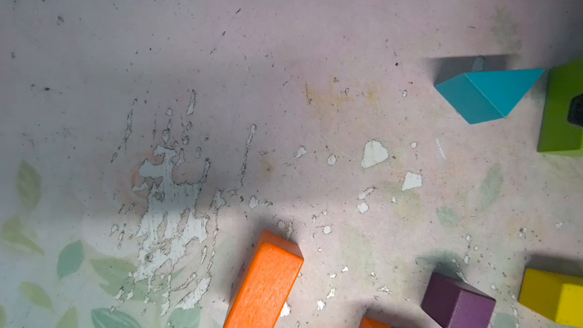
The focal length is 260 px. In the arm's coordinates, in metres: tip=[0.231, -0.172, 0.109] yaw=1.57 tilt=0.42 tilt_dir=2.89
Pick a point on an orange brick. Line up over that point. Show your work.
Orange brick: at (265, 288)
Spot straight below the gripper: (279, 255)
Offset right in the picture ≈ -0.009 m
Offset up in the picture ≈ -0.019 m
Picture right, in the arm's axes = (cos(yaw), sin(yaw)) = (cos(1.57), sin(1.57)) = (0.001, 1.000)
Picture up, in the arm's axes = (-sin(yaw), cos(yaw)) = (-1.000, 0.001)
Move = offset right × picture right + offset up × picture up = -0.009 × (0.001, 1.000) + (-0.019) × (-1.000, 0.001) = (0.019, -0.009) m
Target = tip + move = (0.231, -0.172) + (0.019, -0.009) = (0.250, -0.181) m
Length of the move = √(0.019² + (-0.009)²) = 0.021 m
Already lined up (within 0.02 m)? 0.021 ≥ 0.02, so no
